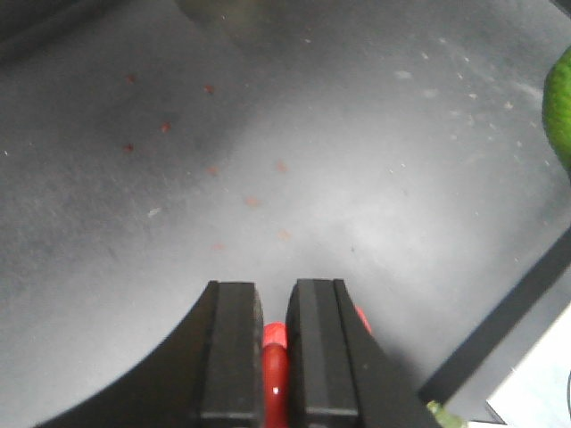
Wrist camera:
Seen from the camera, which is farther off, pixel (397, 221) or pixel (383, 37)? Tell me briefly. Pixel (383, 37) lies farther out.
Report the point-to-point distance between pixel (397, 221) and pixel (383, 37). Tell me briefly. It comes to 256 mm.
Compute the depth of pixel (300, 255) in camera coordinates. Tell me briefly. Maybe 488 mm.
